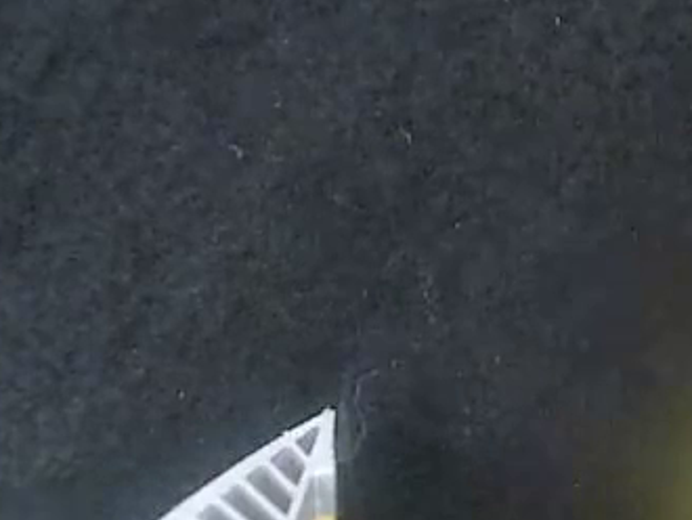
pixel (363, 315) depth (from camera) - 5.9in
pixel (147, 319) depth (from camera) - 5.8in
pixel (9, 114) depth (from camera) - 5.7in
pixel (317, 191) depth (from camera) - 5.9in
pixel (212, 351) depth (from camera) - 5.8in
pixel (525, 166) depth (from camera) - 6.1in
